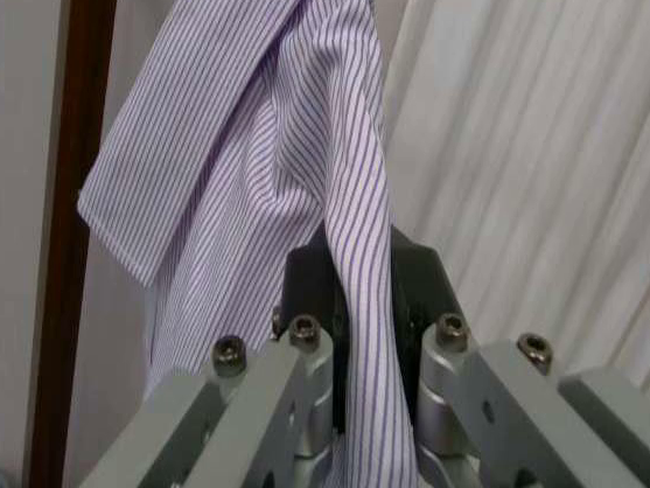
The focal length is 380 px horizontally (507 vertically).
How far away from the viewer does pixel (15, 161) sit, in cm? 41.4 centimetres
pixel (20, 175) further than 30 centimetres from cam yes
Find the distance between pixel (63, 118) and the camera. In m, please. 0.332 metres
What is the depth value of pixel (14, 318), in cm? 45.3 centimetres
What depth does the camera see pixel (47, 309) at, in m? 0.342 metres
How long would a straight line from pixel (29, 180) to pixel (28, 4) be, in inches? 5.6 inches
